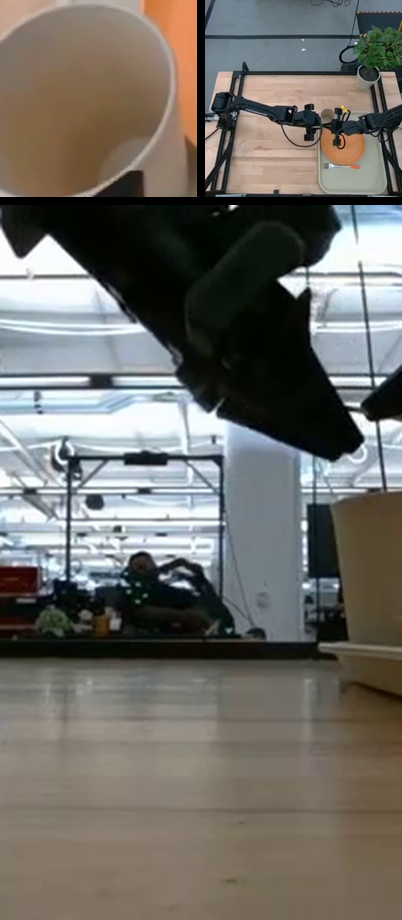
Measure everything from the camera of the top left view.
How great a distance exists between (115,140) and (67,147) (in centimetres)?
3.5

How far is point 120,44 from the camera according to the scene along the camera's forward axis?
0.579 ft

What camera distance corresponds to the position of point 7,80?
180mm

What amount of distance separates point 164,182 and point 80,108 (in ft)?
0.201

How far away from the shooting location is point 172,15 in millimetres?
258

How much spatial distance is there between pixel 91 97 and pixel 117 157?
0.055 metres

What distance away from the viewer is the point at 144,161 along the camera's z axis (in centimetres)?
13.6

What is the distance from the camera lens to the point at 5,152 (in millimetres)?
176

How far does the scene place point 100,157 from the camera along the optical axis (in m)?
0.244

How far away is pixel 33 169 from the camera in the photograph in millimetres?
191

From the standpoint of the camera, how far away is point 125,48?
0.176 meters

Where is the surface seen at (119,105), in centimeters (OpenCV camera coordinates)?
(1.1, 0.4, 21.7)

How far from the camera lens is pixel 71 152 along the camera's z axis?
8.70 inches

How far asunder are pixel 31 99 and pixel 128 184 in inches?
3.98

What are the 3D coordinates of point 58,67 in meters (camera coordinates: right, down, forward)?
(-0.016, -0.013, 0.191)

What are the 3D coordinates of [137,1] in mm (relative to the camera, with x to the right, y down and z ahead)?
(28, -67, 302)
